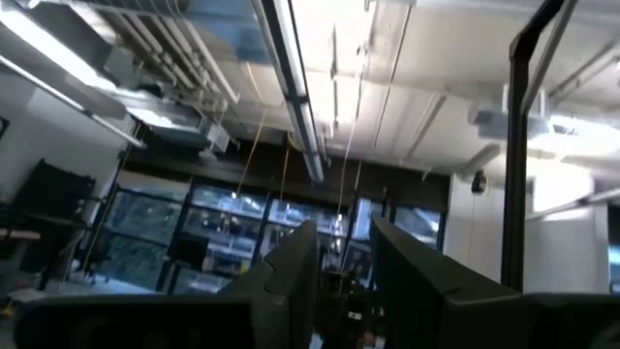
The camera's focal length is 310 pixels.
Q: Given 20 ft, is point column 28, row 101 nearer the camera than that? Answer yes or no.
A: yes
Q: Estimate the distance from the camera to point column 309, row 130. Answer in feet.
A: 6.2 ft
Q: Along the viewing direction, how far away is point column 248, row 241 in feet?
A: 13.9 ft
Q: Checking: how far is point column 386, row 23 from my camera right now in feet?
A: 4.6 ft
Q: How far do you reckon point column 180, row 73 is from point column 361, row 197 in feet?
A: 7.5 ft
Q: From this vantage point, how far off is point column 180, row 73 in feet?
A: 6.8 ft
Q: Point column 361, row 197 and point column 151, row 198: which is further from the camera?
A: point column 151, row 198
Q: Find the distance between point column 151, row 198 and point column 248, row 241. Answer in feet.
A: 5.1 ft
